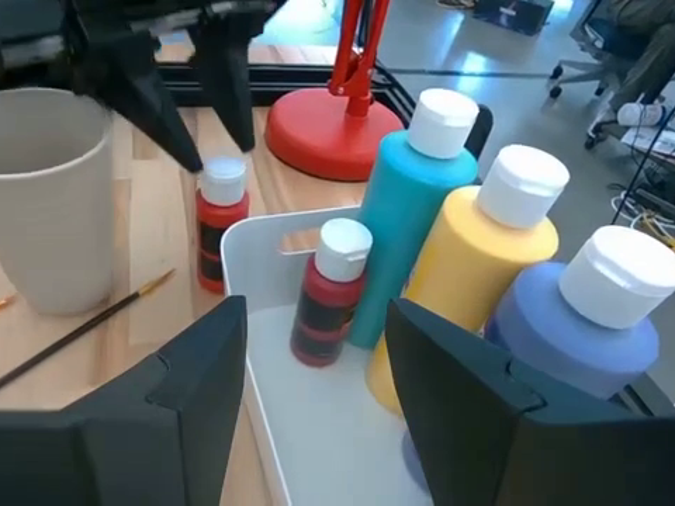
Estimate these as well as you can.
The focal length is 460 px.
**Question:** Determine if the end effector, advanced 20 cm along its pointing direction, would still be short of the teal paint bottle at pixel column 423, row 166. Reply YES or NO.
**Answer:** NO

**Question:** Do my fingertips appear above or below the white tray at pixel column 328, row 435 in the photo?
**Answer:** above

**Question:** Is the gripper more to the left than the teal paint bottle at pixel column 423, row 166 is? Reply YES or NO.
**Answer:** YES

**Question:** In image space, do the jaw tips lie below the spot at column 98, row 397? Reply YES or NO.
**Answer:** NO

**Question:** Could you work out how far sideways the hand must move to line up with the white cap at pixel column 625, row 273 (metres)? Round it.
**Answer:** right 0.09 m

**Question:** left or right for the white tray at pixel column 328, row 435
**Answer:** right

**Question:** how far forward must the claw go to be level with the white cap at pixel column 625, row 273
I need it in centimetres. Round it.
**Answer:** 3 cm

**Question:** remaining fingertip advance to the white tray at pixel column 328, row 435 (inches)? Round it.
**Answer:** 4 in

